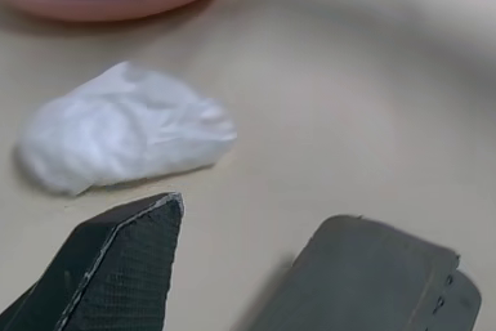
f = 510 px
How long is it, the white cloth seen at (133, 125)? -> approximately 9.3 centimeters
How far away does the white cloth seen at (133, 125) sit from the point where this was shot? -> approximately 22.8 centimeters
